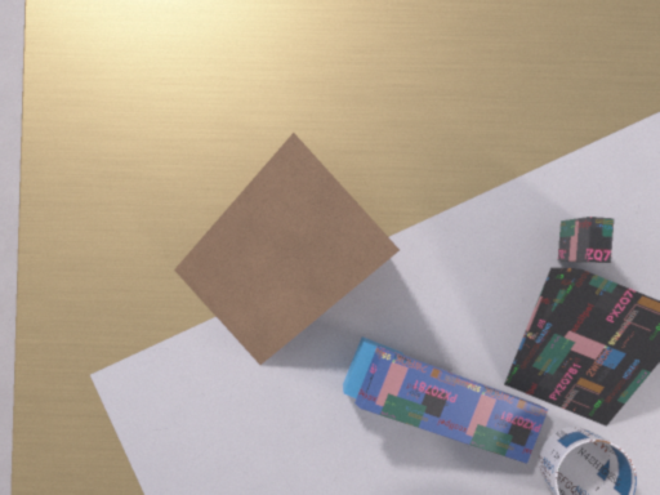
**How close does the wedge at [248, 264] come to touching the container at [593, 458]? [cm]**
18.9

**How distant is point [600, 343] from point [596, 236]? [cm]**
8.1

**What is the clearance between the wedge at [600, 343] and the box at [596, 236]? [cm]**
0.7

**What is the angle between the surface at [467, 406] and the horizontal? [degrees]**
18

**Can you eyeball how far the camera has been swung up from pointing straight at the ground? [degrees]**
1

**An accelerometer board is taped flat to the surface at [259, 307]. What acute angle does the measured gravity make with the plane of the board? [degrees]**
51

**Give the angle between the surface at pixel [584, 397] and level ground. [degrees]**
35

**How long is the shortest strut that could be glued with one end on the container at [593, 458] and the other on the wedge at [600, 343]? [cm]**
0.8

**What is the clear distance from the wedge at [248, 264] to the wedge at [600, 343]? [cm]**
12.2

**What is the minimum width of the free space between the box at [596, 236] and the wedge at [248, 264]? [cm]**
13.2

